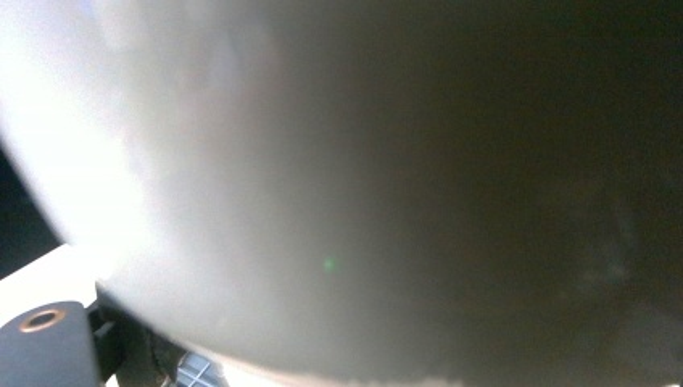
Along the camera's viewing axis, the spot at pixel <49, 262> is 422 mm out.
